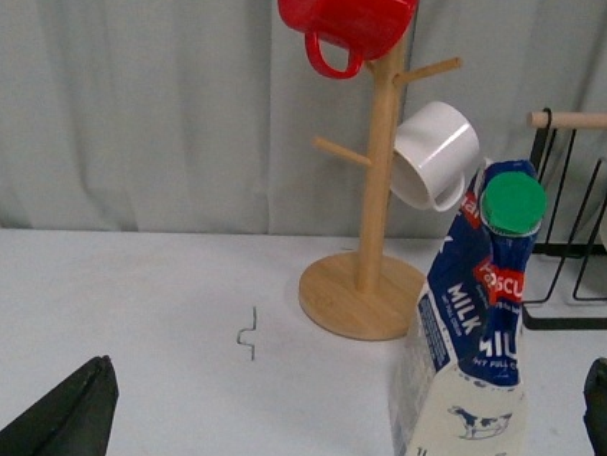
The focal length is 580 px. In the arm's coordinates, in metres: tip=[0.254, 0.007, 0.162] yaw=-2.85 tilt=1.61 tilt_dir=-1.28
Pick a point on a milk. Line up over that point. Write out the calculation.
Milk: at (475, 340)
Spot straight below the gripper: below the image
Offset right in the image ≈ 0.097 m
Offset up in the image ≈ 0.168 m
Image right, in the arm's axes = (cos(yaw), sin(yaw)) = (cos(-2.85), sin(-2.85)) = (-0.958, -0.287)
Image up, in the arm's axes = (-sin(yaw), cos(yaw)) = (0.287, -0.958)
Move = offset right × image right + offset up × image up = 0.097 × (-0.958, -0.287) + 0.168 × (0.287, -0.958) = (-0.045, -0.189) m
Target = tip + move = (0.254, 0.007) + (-0.045, -0.189) = (0.209, -0.182) m
Distance to move = √((-0.045)² + (-0.189)²) = 0.194 m
Lined up already (within 0.02 m)? 0.194 ≥ 0.02, so no
